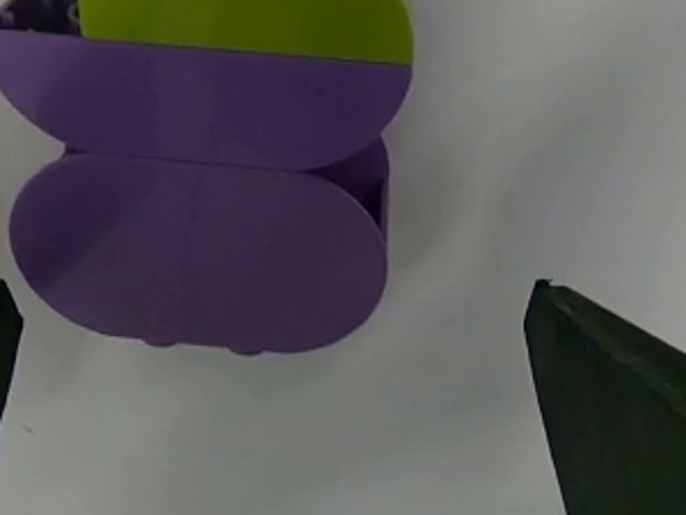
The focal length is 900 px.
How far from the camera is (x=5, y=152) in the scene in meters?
0.174

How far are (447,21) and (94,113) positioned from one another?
0.202 feet

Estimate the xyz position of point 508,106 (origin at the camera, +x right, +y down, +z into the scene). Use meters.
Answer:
(0.030, -0.027, 0.161)

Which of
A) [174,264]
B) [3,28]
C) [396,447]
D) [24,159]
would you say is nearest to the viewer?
[3,28]

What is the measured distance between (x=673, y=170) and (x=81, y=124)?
0.106m

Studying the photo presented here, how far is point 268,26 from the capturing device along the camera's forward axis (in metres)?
0.121

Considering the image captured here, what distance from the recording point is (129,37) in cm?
12.3

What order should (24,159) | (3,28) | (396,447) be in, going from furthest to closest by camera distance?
(396,447) → (24,159) → (3,28)

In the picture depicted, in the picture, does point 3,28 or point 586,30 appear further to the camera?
point 586,30

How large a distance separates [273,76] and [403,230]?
0.061m

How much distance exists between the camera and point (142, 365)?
20.7cm

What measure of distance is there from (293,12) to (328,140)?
0.068ft

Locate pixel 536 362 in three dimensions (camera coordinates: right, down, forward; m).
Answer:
(0.031, 0.017, 0.148)

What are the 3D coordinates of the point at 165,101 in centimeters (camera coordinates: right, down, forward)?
(-2.6, -2.3, 12.9)

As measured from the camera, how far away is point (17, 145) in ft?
0.565

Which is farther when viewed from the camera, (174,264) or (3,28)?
(174,264)

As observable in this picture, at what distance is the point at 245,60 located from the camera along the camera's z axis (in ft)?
0.408

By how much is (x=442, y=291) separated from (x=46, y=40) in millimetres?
97

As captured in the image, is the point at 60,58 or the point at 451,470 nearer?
the point at 60,58

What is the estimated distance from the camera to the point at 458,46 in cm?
15.5

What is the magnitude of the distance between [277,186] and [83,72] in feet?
0.110

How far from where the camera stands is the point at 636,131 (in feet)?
0.533

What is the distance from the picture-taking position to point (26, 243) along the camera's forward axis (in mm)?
148
